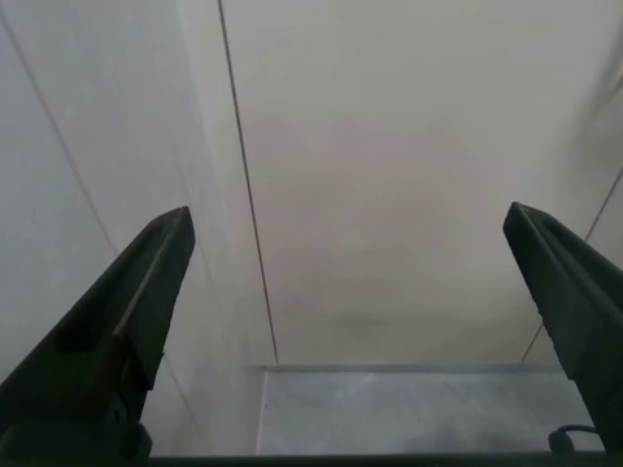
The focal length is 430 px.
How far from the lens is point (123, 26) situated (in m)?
0.276

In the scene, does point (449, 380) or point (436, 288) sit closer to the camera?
point (436, 288)

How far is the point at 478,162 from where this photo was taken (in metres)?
0.431

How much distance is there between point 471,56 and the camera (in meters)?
0.361

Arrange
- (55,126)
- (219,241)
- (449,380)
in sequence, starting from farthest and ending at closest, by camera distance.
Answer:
1. (449,380)
2. (219,241)
3. (55,126)

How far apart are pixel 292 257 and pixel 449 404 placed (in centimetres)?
44.1

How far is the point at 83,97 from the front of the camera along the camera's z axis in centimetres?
23.7

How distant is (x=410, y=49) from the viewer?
361 millimetres

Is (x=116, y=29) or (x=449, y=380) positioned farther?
(x=449, y=380)

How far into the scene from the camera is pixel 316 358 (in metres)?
0.699

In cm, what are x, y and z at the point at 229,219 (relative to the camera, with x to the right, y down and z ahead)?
(-9.6, -1.6, 49.7)

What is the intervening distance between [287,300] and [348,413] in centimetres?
28.3

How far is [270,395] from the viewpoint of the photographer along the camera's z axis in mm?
759

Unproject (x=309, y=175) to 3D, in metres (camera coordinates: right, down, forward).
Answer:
(-0.002, -0.061, 0.451)

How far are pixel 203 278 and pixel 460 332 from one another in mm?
407

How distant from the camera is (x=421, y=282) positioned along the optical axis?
1.837 feet

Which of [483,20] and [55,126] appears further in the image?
[483,20]

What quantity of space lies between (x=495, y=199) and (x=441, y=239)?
7.8 centimetres

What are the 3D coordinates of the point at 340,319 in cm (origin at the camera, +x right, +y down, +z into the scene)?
(4.4, 12.8, 62.3)

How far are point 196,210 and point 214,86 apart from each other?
119mm

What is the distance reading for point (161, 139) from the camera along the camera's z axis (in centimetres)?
33.6

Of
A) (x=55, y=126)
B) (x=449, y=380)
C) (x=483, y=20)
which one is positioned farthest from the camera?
(x=449, y=380)

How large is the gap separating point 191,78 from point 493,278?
1.424 ft
